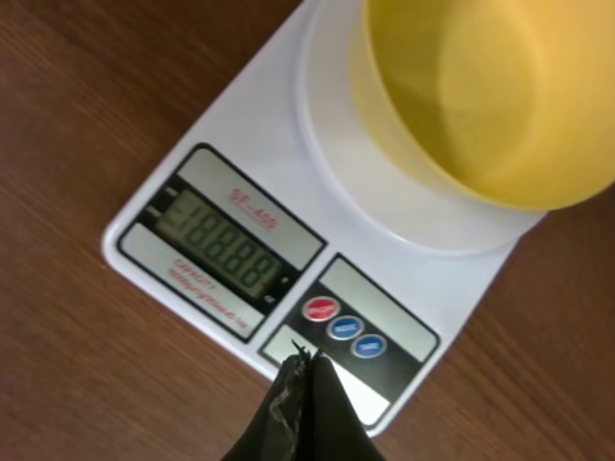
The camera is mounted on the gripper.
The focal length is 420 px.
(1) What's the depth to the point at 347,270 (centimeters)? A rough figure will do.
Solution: 18 centimeters from the camera.
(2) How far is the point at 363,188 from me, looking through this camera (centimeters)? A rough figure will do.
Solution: About 17 centimeters from the camera.
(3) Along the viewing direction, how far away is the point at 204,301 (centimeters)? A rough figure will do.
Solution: That's 17 centimeters.
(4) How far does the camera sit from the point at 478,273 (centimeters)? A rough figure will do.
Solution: Close to 20 centimeters.
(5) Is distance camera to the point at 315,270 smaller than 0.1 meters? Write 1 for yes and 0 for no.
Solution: 0
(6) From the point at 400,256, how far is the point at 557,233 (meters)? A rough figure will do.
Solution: 0.12 meters
